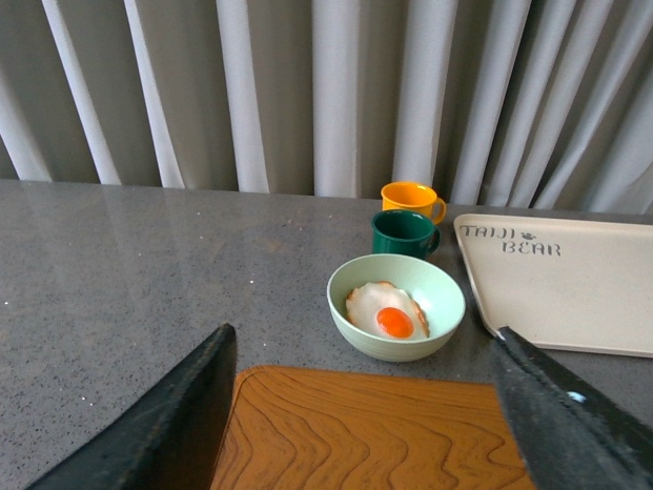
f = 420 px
Does point (60, 76) lie beyond 1000 millimetres of the camera? Write 1 for yes and 0 for no. 0
Does point (77, 424) lie beyond 700 millimetres of the camera? Write 1 for yes and 0 for no. 0
Does point (136, 327) lie beyond 320 millimetres of the camera? Write 1 for yes and 0 for no. 1
Does point (359, 133) lie beyond 500 millimetres of the camera? Write 1 for yes and 0 for no. 1
Does point (386, 277) lie beyond 270 millimetres of the camera? Write 1 for yes and 0 for no. 1
Does point (288, 57) lie beyond 1100 millimetres of the camera? Write 1 for yes and 0 for no. 0
What depth does the camera see point (327, 368) at? In millimeters, please. No need to be exact. Don't use digits. three hundred eighty-nine millimetres
